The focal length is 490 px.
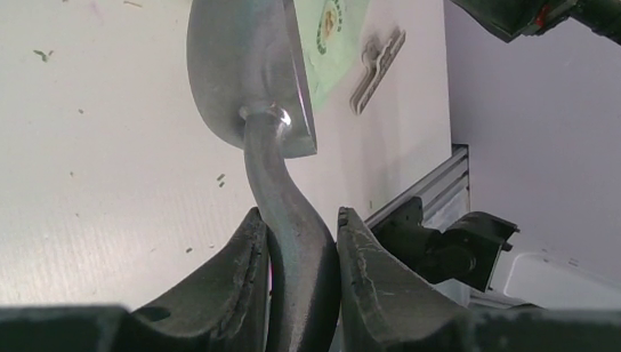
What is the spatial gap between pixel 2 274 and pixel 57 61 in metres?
0.125

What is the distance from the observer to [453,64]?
32.34 inches

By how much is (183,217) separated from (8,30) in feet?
0.557

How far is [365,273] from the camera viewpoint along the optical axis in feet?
0.301

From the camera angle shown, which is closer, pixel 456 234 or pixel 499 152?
pixel 456 234

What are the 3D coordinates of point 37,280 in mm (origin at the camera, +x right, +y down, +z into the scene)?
(-160, 61, 288)

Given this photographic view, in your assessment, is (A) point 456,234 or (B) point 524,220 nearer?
(A) point 456,234

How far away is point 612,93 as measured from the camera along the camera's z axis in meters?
0.699

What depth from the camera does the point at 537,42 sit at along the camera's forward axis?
2.407 ft

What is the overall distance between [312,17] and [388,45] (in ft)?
0.859

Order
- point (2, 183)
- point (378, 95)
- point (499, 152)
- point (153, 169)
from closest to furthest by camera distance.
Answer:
1. point (2, 183)
2. point (153, 169)
3. point (378, 95)
4. point (499, 152)

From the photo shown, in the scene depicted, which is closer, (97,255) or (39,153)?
(39,153)

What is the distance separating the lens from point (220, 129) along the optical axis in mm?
176

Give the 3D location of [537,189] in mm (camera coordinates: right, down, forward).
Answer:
(375, 21, 811)

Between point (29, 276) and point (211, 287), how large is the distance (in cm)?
24.9

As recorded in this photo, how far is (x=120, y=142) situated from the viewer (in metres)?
0.323

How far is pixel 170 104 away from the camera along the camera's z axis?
353 mm

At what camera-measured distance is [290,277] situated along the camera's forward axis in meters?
0.116

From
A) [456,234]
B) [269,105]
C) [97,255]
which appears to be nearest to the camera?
[269,105]

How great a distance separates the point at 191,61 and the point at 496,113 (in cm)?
72.8

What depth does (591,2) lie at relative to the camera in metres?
0.389

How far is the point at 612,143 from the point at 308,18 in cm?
58.4

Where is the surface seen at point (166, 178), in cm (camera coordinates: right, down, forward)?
(-10.5, 0.2, 35.6)
